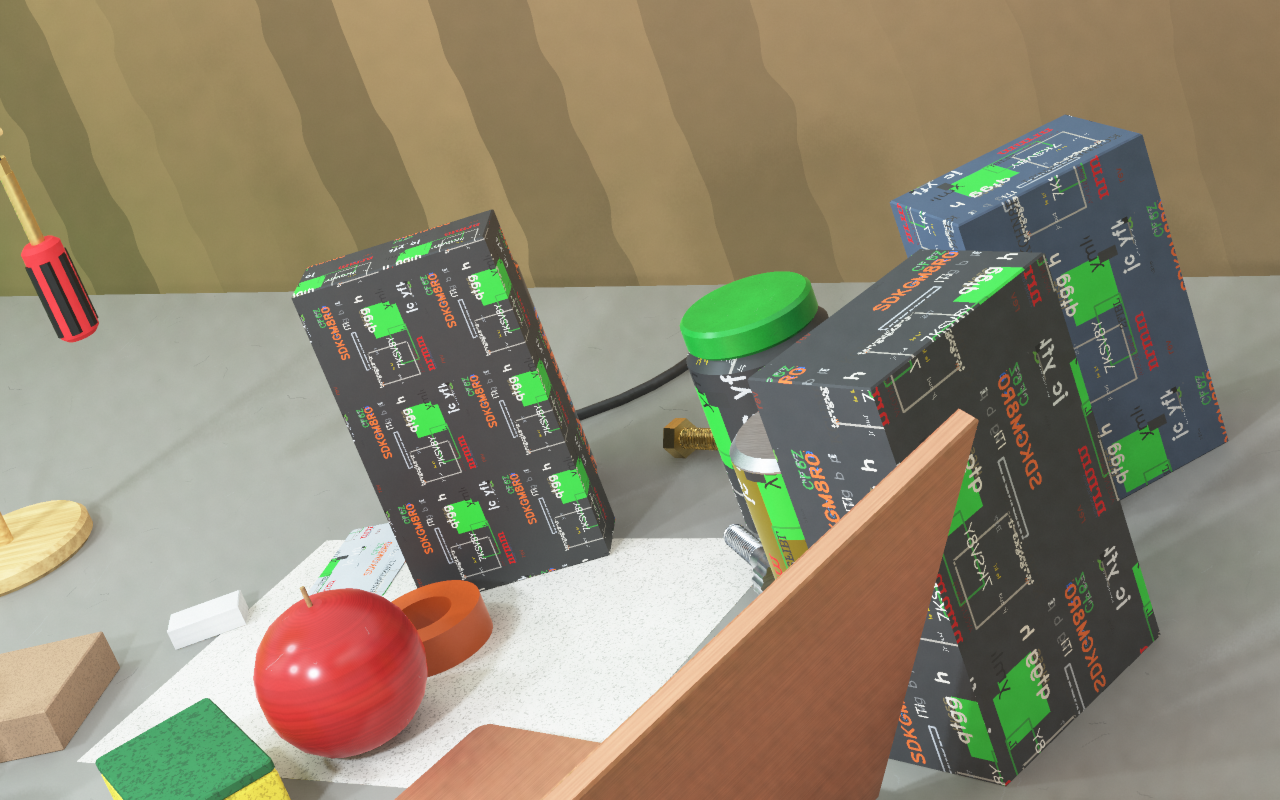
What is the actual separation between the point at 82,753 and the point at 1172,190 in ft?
2.245

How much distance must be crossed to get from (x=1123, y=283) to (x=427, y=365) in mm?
343

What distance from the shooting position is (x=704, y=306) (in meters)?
1.187

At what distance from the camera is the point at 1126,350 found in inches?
43.39

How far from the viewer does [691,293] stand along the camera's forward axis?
1.550 metres

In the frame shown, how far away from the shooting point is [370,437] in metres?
1.232

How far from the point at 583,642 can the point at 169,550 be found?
38.3 cm

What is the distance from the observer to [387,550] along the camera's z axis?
1351 millimetres

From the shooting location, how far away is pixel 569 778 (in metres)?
0.695

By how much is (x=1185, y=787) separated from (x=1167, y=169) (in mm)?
587

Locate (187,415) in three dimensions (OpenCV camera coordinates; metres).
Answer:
(-0.307, 0.010, 1.671)

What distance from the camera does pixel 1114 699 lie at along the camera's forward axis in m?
0.978

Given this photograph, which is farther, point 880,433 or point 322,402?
point 322,402

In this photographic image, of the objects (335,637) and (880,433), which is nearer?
(880,433)

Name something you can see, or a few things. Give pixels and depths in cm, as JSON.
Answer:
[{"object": "card", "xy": [363, 562], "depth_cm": 134.7}, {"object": "screwdriver", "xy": [51, 270], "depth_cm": 142.2}]

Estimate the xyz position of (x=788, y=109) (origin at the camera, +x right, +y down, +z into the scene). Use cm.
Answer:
(9.5, -18.6, 157.9)

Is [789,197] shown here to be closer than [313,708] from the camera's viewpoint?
No

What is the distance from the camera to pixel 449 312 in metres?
1.201
